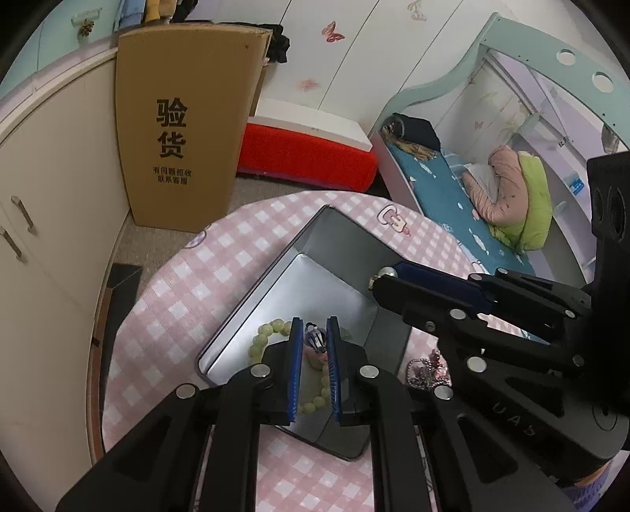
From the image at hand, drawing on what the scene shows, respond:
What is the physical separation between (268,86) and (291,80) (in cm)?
13.1

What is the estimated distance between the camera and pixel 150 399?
11.8 centimetres

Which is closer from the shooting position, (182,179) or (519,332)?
(519,332)

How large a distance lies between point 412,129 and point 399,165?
276 millimetres

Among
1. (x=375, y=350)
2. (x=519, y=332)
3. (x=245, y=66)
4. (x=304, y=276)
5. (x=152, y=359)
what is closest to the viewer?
(x=152, y=359)

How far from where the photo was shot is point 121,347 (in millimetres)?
127

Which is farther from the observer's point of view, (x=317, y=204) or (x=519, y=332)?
(x=519, y=332)

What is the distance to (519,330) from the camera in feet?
1.029

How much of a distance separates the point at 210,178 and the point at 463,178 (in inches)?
59.14

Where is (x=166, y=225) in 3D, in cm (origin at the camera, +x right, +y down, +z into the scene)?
(-66.6, -17.0, 92.5)

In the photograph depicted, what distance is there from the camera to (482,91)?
1.059 m

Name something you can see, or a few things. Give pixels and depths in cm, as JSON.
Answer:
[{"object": "silver metal tin", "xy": [323, 252], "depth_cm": 21.6}, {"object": "teal sheet", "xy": [441, 181], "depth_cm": 122.8}]

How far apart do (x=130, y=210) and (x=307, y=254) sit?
108.6 centimetres

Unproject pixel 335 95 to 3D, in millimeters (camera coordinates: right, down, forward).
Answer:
(111, -995, 1185)

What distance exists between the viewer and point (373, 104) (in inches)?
49.21

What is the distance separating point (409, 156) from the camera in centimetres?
123.4

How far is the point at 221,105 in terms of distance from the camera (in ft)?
1.810

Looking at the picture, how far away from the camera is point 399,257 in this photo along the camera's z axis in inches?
7.05
